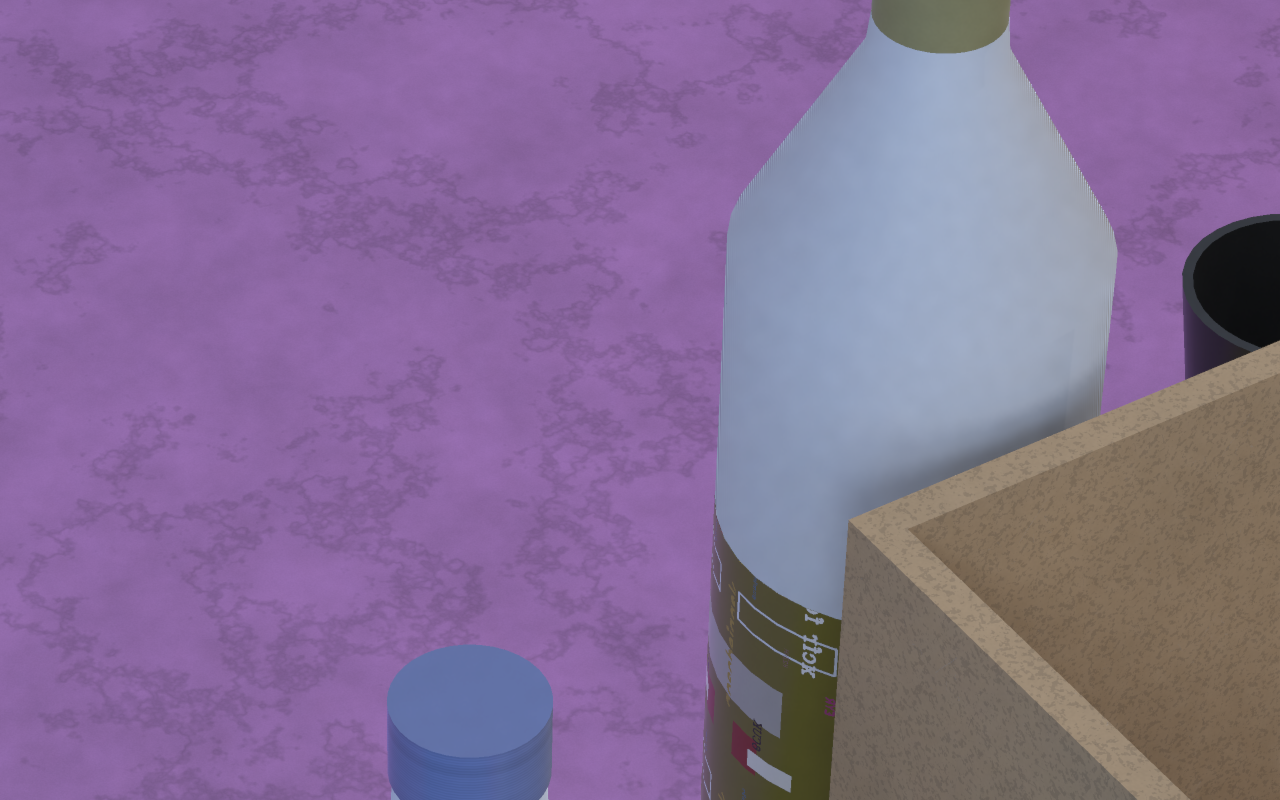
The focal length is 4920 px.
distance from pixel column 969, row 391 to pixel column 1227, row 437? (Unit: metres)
0.06 metres.
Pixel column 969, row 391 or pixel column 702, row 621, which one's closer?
Pixel column 969, row 391.
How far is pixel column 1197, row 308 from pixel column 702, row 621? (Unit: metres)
1.06 metres.
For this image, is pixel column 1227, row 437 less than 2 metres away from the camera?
Yes.
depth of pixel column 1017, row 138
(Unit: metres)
1.07 metres.
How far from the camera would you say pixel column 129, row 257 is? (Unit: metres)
2.59 metres.
